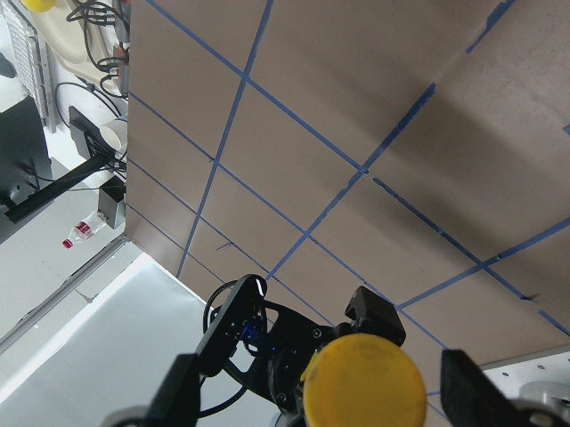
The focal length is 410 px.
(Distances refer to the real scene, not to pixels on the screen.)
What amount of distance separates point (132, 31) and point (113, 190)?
0.732 m

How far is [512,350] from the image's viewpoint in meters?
0.730

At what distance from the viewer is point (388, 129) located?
57.3 centimetres

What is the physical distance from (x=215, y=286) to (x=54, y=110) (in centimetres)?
74.4

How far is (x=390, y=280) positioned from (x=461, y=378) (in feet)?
2.243

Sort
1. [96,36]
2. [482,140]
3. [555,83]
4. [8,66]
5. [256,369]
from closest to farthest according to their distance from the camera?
[256,369] < [555,83] < [482,140] < [96,36] < [8,66]

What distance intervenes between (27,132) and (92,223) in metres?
0.500

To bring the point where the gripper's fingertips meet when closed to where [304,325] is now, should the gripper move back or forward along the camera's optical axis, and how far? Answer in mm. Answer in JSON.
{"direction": "forward", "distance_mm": 158}

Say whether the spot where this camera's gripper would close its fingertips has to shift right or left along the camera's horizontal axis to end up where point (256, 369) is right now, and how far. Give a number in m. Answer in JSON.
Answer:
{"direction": "left", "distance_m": 0.037}

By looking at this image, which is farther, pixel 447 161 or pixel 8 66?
pixel 8 66

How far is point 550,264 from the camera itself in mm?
572

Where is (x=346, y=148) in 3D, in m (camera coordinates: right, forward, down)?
(0.087, 0.636, -0.097)

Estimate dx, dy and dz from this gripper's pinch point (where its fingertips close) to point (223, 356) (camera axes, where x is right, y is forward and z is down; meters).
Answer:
(-0.062, 0.153, 0.051)

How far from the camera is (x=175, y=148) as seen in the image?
35.52 inches

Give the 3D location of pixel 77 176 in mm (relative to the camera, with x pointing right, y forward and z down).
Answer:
(-629, 1213, -101)

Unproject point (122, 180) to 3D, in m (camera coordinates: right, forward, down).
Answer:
(-0.541, 1.328, -0.099)

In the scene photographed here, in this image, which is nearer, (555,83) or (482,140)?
(555,83)

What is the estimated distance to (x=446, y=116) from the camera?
0.513 metres

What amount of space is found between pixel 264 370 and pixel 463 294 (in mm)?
502

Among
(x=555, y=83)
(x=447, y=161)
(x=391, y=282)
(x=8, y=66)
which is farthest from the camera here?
(x=8, y=66)

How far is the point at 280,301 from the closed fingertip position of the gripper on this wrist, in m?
0.966

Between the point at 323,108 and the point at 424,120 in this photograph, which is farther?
the point at 323,108

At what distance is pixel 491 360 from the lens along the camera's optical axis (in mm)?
783

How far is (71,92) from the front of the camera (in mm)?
1137

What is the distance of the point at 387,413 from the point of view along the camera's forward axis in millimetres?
132

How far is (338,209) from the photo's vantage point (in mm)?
739

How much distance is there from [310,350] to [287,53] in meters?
0.428
